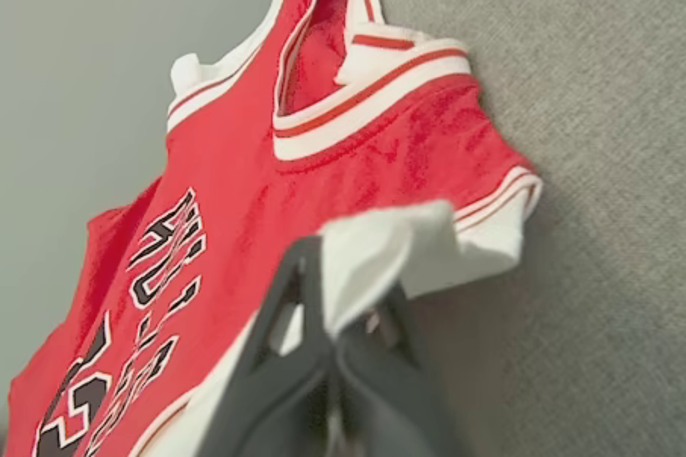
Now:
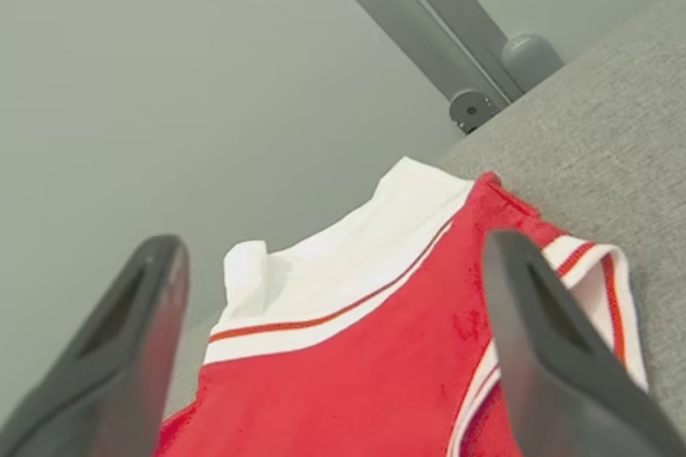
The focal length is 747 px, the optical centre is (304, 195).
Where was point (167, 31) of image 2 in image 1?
out of view
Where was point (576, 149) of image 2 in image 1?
out of view
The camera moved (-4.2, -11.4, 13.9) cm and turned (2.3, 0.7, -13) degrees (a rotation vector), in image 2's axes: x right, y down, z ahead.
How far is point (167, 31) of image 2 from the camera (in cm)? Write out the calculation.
In image 1: out of view, so can't triangulate
Depth ~ 63.3 cm
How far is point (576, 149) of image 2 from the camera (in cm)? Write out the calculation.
In image 1: out of view, so can't triangulate
Depth ~ 27.8 cm
